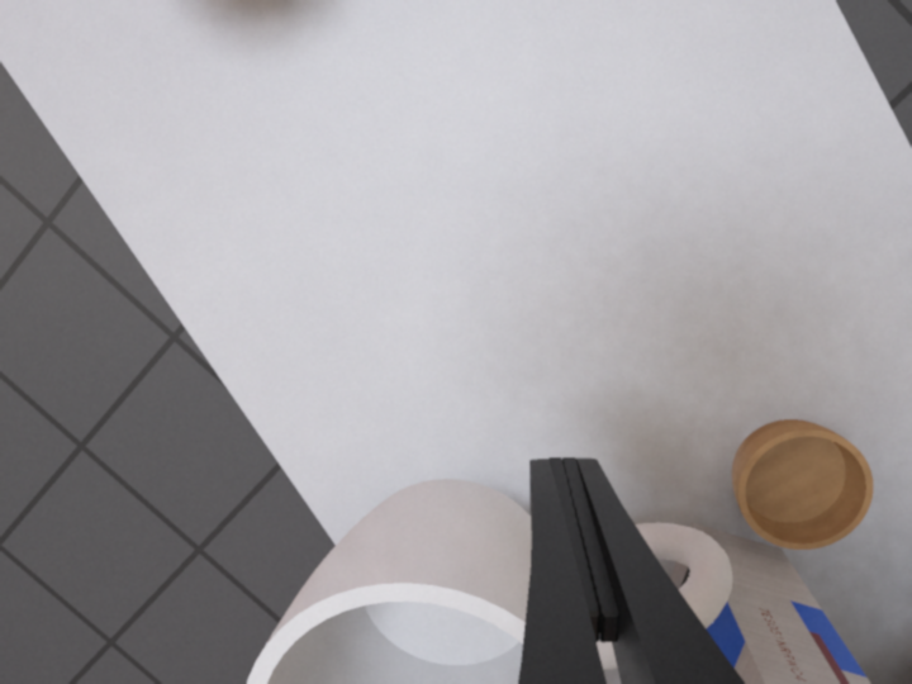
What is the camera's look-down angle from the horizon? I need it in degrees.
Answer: 76 deg
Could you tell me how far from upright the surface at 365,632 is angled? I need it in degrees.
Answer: 11 deg
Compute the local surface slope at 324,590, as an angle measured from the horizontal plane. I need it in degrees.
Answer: 89 deg
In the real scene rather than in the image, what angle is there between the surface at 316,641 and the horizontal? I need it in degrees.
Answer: 84 deg
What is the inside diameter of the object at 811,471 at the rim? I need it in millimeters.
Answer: 33 mm
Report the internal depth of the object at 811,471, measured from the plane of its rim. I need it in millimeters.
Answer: 11 mm
